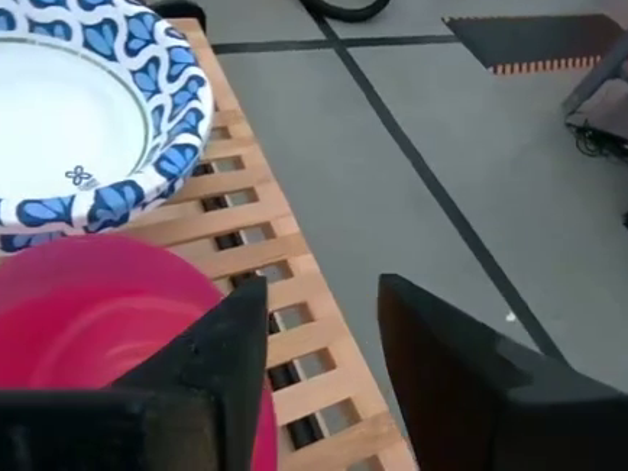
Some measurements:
What's the remaining forward stroke to the blue-patterned dish at <10, 96> (mm)? Format: JSON Answer: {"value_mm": 191}
Would a move to the left bring the gripper in line with the blue-patterned dish at <10, 96>? Format: JSON Answer: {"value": true}
camera image wise should i go up or down to be aiming at the blue-patterned dish at <10, 96>
Format: JSON Answer: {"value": "up"}
